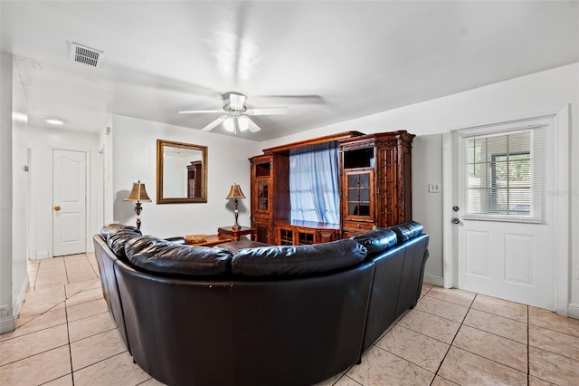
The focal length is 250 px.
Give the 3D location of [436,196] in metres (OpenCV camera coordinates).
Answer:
(1.93, 0.04, 3.21)

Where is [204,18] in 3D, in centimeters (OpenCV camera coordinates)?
(-59, -121, 171)

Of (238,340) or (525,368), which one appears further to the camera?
(525,368)

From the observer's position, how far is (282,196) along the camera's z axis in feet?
16.0

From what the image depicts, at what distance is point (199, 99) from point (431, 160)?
313 centimetres

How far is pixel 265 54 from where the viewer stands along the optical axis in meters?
2.14

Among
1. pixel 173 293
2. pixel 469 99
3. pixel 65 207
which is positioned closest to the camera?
pixel 173 293

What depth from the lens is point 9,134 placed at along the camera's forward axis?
2164 mm

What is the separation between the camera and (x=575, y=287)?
7.72 feet

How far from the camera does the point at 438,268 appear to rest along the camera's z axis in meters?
3.21

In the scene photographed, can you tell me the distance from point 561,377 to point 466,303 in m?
1.10

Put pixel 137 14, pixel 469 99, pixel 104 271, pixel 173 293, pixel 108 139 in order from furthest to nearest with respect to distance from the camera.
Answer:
pixel 108 139, pixel 469 99, pixel 104 271, pixel 137 14, pixel 173 293

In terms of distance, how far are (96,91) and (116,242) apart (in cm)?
217

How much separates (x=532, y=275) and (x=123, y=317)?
3866 millimetres

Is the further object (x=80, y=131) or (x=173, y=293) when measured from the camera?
(x=80, y=131)

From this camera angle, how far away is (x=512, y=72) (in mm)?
2527

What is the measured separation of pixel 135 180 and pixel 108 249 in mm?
2380

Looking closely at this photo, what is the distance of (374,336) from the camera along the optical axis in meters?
1.87

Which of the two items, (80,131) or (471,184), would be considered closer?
(471,184)

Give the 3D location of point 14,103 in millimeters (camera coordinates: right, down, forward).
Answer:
(-2585, -836, 2301)

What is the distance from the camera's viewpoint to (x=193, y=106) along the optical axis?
134 inches

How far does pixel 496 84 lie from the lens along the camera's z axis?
2.76 meters

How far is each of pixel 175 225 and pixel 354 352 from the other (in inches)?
145
